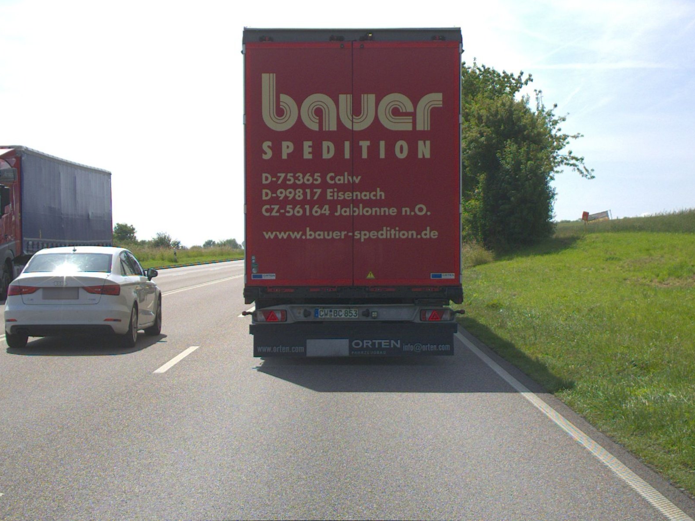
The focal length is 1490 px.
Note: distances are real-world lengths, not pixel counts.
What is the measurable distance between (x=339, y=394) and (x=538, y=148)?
49.5 meters

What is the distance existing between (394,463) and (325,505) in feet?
5.09

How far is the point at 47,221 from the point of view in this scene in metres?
41.3

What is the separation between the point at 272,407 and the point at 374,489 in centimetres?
427

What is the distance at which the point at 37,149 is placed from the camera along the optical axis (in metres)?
41.0

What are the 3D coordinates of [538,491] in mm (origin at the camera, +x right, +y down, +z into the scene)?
(1141, 1373, 8918)

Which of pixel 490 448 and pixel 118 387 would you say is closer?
pixel 490 448

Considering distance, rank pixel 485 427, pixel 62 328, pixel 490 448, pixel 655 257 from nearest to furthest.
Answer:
pixel 490 448 → pixel 485 427 → pixel 62 328 → pixel 655 257

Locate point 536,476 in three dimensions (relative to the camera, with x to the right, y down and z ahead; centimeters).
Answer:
(120, 136, 947)

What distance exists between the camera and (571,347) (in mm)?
19599

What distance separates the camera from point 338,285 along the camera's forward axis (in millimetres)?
16964

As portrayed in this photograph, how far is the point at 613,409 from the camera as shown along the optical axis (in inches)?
501

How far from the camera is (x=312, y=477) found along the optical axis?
9.38 meters

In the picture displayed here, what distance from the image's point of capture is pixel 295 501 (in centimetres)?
851

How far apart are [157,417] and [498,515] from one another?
4892 millimetres

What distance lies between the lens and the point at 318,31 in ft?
55.4

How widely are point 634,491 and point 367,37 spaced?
347 inches

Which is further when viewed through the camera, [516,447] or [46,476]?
[516,447]

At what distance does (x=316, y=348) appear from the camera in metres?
17.0

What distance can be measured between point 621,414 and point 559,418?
519 mm

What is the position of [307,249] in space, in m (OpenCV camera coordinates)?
(-0.46, -0.12, 16.96)

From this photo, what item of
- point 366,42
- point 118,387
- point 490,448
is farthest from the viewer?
point 366,42

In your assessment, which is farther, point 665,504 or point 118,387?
point 118,387
